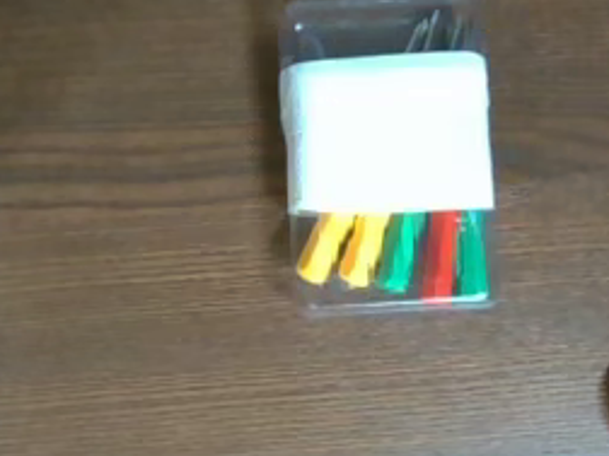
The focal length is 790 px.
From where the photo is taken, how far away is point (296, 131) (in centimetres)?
26.9

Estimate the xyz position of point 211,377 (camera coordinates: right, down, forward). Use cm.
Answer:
(-3.4, 5.5, 28.4)

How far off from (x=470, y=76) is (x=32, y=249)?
0.547ft

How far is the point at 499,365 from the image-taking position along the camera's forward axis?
0.291m

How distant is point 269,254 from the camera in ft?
0.949

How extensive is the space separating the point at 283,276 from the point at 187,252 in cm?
3.7

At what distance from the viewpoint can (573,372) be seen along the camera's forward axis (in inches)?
11.51

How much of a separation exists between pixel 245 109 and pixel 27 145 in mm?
81

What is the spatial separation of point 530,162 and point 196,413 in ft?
0.511

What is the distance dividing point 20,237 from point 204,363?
8.1cm

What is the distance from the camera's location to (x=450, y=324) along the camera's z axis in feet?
0.955

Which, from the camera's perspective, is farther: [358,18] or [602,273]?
[602,273]

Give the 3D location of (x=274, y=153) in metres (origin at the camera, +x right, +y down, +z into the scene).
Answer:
(-0.011, -0.027, 0.293)

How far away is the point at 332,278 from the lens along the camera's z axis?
28.7 cm

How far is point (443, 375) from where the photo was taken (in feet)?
0.948

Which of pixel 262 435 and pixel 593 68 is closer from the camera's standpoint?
pixel 262 435

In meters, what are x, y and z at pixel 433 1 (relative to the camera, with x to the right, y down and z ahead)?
(0.045, -0.079, 0.280)

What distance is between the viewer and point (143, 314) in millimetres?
284

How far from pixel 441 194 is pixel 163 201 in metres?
0.100

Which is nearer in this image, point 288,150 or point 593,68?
point 288,150

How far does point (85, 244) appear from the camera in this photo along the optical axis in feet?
0.936
